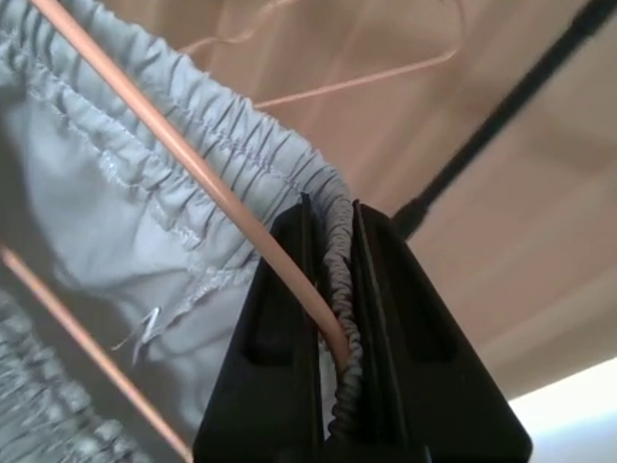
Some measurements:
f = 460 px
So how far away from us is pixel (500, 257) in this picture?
Maybe 967 mm.
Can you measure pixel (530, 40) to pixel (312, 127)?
It's about 357 mm.
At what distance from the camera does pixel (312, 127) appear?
About 819 mm from the camera.
